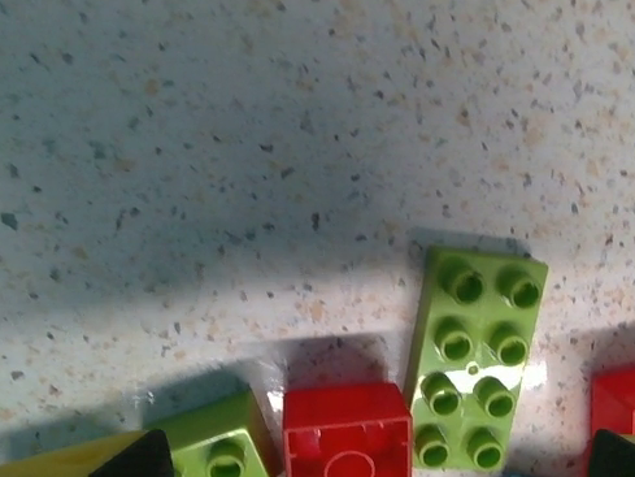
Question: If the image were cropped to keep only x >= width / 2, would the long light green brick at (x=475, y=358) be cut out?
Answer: No.

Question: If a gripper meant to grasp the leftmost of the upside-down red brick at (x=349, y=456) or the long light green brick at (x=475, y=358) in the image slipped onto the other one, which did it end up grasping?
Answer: The long light green brick.

